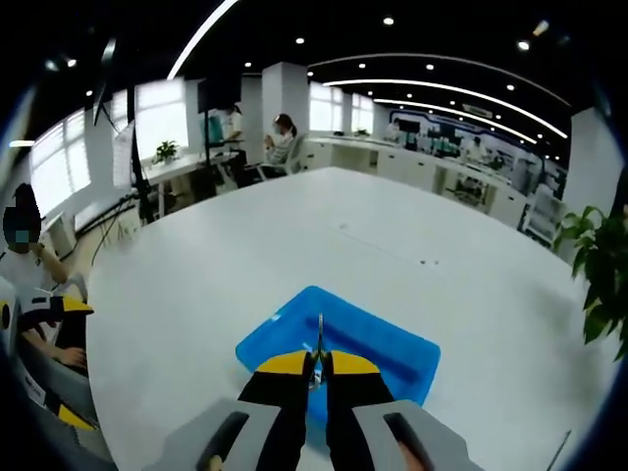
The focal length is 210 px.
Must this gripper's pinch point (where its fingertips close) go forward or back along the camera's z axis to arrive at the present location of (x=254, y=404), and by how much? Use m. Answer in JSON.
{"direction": "back", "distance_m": 0.074}

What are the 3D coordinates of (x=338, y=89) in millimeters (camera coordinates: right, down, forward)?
(609, -4541, 4519)

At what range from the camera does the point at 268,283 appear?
312 millimetres

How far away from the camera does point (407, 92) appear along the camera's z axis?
13.266ft

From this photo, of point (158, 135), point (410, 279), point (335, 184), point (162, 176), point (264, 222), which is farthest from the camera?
point (158, 135)

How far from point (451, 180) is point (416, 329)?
4200 mm

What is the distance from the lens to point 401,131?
4.35m

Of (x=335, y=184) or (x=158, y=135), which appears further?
(x=158, y=135)

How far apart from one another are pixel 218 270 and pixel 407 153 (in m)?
2.49

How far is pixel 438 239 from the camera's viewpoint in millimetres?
434

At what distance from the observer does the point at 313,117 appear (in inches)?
178.26

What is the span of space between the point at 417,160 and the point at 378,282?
7.546ft

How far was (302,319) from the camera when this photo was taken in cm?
23.8

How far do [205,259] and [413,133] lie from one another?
5498 mm

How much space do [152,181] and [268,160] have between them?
1.16 m

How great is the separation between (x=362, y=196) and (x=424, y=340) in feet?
1.83

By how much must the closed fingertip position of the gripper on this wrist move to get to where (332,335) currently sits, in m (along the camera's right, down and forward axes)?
(0.015, 0.037, 0.106)

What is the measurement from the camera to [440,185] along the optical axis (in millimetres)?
2366

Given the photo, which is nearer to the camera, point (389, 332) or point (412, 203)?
point (389, 332)

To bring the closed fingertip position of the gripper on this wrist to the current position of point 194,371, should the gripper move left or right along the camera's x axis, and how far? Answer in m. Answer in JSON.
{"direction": "left", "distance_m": 0.143}

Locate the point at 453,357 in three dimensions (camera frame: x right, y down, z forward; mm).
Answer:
(173, 134, 194)

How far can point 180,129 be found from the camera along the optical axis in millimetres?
2903

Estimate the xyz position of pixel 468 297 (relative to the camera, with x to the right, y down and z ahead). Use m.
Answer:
(0.259, 0.079, 0.278)

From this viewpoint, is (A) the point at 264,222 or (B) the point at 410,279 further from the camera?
(A) the point at 264,222

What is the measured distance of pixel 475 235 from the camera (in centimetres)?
46.5

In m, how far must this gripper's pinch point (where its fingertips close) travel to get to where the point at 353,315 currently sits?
0.09

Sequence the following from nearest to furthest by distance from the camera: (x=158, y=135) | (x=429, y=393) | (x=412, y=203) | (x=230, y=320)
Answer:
(x=429, y=393)
(x=230, y=320)
(x=412, y=203)
(x=158, y=135)
